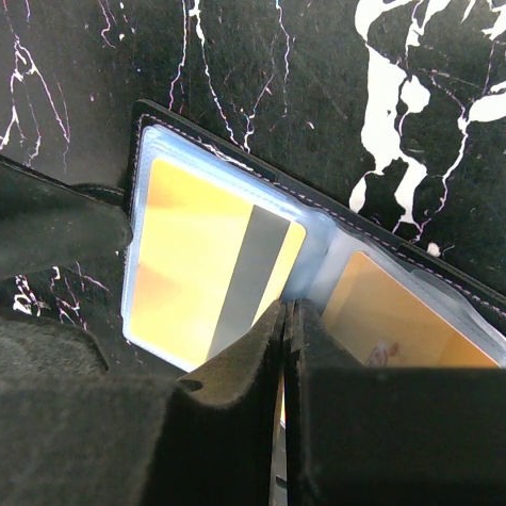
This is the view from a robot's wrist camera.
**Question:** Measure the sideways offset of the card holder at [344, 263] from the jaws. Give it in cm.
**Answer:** right 1.9

